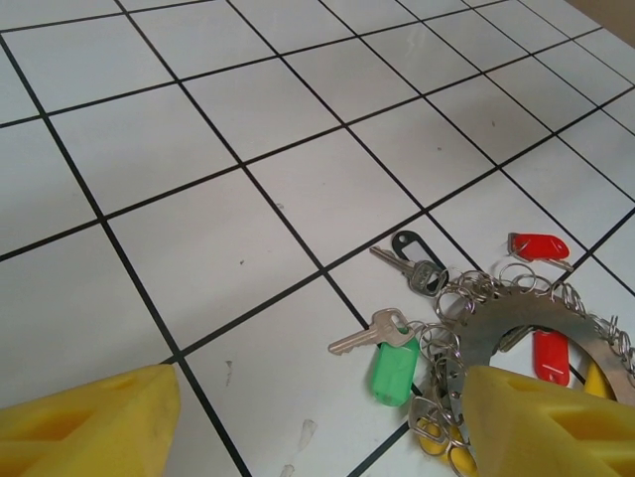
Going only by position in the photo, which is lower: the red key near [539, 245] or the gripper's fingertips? The gripper's fingertips.
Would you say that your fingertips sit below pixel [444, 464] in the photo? No.
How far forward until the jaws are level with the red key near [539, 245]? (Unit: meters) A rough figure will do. Approximately 0.20 meters.
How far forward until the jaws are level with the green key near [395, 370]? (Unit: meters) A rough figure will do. Approximately 0.10 meters.
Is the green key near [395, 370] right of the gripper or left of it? Right.
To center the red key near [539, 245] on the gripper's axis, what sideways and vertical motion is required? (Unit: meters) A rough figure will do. 0.17 meters to the right, 0.06 meters down.
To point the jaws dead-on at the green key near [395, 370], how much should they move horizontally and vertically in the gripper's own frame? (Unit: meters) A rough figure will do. 0.04 meters to the right, 0.09 meters down.
